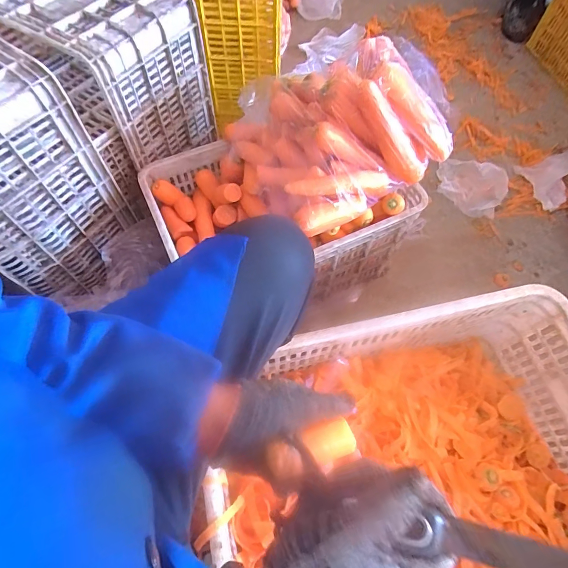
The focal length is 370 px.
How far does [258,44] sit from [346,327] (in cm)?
74.0

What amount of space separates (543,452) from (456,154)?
0.885 m

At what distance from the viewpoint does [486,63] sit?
1.386 metres

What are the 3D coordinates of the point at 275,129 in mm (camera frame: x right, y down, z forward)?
(-17, -304, 726)

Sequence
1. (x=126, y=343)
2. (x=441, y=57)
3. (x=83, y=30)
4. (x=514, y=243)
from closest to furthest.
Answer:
(x=126, y=343) → (x=83, y=30) → (x=514, y=243) → (x=441, y=57)

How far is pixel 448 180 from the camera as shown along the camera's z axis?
3.586ft

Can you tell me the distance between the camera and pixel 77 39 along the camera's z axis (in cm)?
61.2

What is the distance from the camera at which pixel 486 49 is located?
140.7cm

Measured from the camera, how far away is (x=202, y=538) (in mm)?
438

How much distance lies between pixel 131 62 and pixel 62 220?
1.040ft

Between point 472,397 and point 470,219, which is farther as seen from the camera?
point 470,219

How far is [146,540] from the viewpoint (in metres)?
0.223

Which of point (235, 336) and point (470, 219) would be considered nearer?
point (235, 336)

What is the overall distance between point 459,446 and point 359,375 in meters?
0.203

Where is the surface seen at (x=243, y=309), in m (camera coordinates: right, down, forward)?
(-0.043, 0.027, 0.391)

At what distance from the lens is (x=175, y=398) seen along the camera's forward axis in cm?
29.3

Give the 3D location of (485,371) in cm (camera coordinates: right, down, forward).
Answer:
(40.7, 17.7, 74.6)

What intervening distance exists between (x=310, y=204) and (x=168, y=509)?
0.498m

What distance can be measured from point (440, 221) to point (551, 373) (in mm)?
532

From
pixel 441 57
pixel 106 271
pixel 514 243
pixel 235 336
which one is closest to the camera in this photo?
pixel 235 336

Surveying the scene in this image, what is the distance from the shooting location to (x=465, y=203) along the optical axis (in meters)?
1.088

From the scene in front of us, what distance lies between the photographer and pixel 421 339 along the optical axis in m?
0.702

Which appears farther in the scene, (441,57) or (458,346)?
(441,57)
